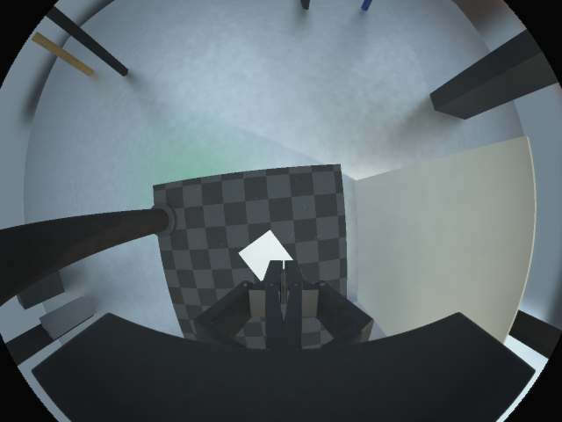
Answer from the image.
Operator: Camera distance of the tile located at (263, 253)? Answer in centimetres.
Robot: Depth: 45.1 cm.
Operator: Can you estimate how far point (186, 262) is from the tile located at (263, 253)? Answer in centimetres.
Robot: I'd say 21.3 cm.
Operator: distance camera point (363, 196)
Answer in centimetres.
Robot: 98.4 cm.
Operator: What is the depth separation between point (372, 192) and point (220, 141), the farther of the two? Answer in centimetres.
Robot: Close to 19.9 cm.
